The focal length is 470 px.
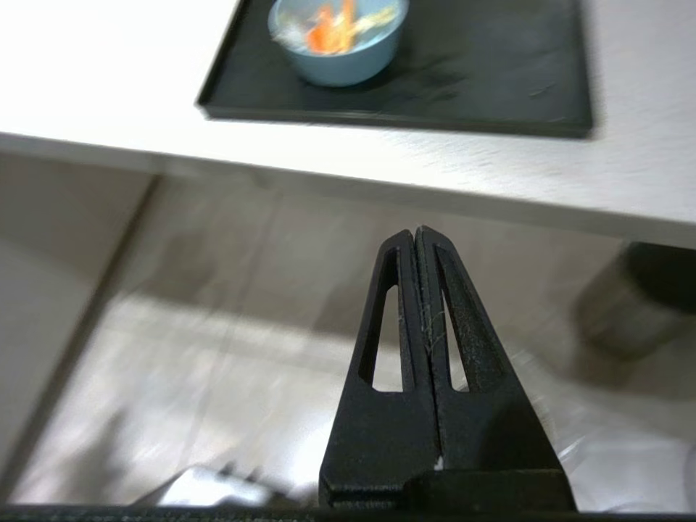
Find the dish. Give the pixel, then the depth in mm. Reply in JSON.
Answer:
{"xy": [347, 69], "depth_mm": 432}

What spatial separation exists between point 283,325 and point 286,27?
0.91 m

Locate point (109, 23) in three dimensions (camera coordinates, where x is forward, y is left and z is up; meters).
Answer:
(0.537, 0.264, 0.264)

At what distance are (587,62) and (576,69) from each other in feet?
0.04

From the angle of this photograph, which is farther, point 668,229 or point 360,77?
point 360,77

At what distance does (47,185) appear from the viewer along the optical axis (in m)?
1.09

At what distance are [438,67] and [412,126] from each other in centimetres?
7.6

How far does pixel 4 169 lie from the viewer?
0.98 metres

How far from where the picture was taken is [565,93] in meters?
0.41

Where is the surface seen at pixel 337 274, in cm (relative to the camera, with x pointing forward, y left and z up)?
(131.9, 2.5, -3.8)

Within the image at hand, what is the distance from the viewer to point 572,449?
40.62 inches

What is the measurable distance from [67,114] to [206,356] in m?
0.88

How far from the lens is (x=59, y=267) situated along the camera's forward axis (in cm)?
116.5

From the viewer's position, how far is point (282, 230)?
1409 mm

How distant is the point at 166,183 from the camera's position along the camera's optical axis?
154.7cm

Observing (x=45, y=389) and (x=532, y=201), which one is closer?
(x=532, y=201)

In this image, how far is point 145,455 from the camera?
45.72 inches
